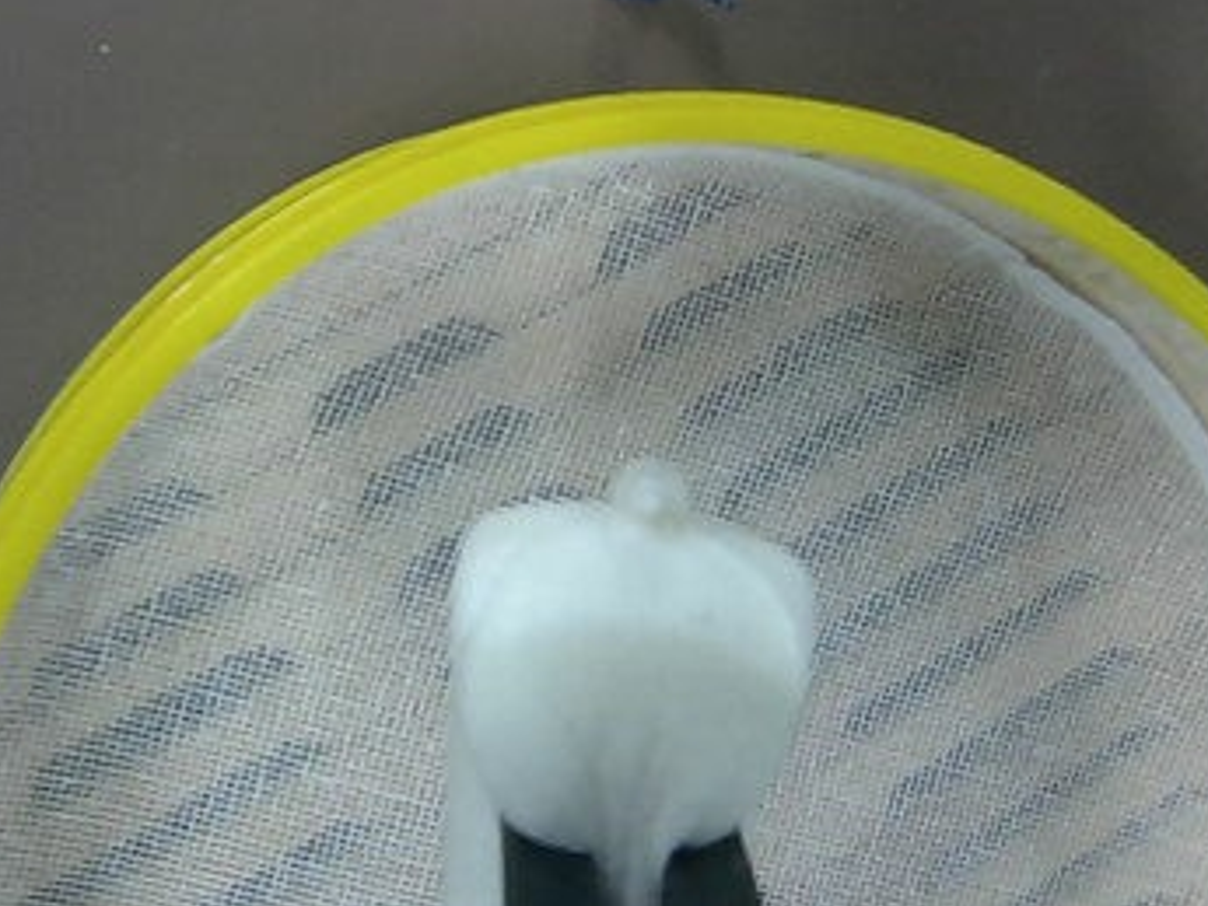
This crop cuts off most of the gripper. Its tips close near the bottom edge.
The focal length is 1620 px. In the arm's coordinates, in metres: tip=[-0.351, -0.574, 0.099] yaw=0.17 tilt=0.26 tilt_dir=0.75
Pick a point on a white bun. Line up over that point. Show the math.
White bun: at (621, 655)
Spot straight below the gripper: (450, 704)
Gap right in the picture ≈ 0.001 m
Gap up in the picture ≈ 0.023 m
Picture right, in the arm's axes = (cos(yaw), sin(yaw)) = (cos(0.17), sin(0.17)) = (0.986, 0.169)
Picture up, in the arm's axes = (-sin(yaw), cos(yaw)) = (-0.169, 0.986)
Move = gap right × picture right + gap up × picture up = 0.001 × (0.986, 0.169) + 0.023 × (-0.169, 0.986) = (-0.003, 0.023) m
Target = tip + move = (-0.351, -0.574) + (-0.003, 0.023) = (-0.354, -0.551) m
Distance to move = √((-0.003)² + 0.023²) = 0.023 m
Lined up already (within 0.02 m)? 0.023 ≥ 0.02, so no
